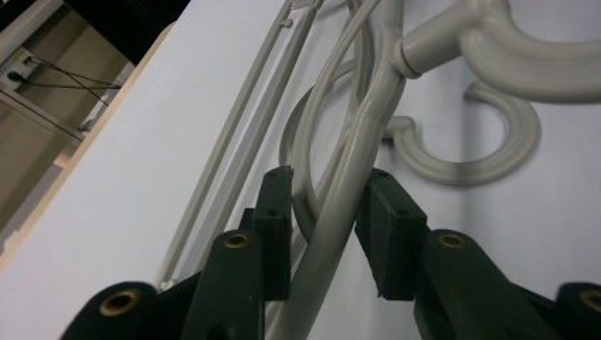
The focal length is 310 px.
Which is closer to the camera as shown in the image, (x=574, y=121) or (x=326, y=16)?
(x=574, y=121)

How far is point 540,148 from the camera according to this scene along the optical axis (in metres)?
0.141

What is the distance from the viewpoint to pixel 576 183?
5.02 inches

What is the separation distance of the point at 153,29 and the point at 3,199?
886mm

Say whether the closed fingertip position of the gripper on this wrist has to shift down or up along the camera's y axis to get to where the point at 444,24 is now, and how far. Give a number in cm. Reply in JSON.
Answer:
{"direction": "up", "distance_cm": 4.4}

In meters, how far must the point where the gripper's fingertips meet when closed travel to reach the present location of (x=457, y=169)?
0.076

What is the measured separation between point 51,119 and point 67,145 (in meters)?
0.122

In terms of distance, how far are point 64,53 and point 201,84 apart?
4.574ft

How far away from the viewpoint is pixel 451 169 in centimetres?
15.1

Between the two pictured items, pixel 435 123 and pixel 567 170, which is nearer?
pixel 567 170

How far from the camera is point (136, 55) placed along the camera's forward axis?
1.236 m

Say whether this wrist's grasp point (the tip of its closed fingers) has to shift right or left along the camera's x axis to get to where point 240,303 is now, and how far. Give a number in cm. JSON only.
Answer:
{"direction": "left", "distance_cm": 2.0}

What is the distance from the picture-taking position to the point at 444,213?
0.477 feet

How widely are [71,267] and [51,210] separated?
114 mm

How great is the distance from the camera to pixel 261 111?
251 mm

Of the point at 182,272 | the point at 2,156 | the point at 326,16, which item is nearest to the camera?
the point at 182,272

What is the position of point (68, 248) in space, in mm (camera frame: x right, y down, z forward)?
(-215, 73, 282)

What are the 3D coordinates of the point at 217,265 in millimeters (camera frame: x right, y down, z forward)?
(-17, 20, 64)

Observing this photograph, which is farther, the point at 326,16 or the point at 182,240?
the point at 326,16

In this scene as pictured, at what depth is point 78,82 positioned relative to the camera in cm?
135.4

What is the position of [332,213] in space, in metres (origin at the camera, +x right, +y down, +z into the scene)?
(0.009, 0.013, 0.091)

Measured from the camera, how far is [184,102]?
1.070ft

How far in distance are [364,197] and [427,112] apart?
0.358ft

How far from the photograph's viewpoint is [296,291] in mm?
86

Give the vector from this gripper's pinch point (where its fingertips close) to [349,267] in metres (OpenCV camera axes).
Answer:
(0.015, 0.041, 0.039)

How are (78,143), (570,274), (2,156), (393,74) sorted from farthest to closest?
(78,143) → (2,156) → (570,274) → (393,74)

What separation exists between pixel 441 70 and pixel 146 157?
0.886 feet
